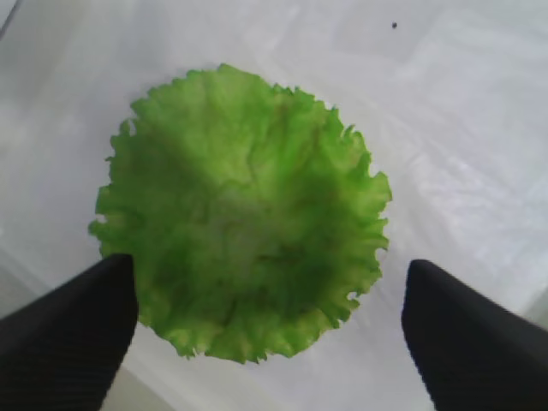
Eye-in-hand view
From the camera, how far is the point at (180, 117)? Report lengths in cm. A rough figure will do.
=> 16
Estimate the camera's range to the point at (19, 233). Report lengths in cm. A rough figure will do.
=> 20
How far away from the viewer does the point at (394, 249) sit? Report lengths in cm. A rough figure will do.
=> 17
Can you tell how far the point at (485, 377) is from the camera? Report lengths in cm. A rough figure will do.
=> 8
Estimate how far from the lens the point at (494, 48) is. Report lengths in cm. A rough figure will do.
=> 16
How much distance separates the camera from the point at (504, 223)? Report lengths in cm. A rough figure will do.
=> 16
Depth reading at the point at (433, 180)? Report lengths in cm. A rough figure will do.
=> 17
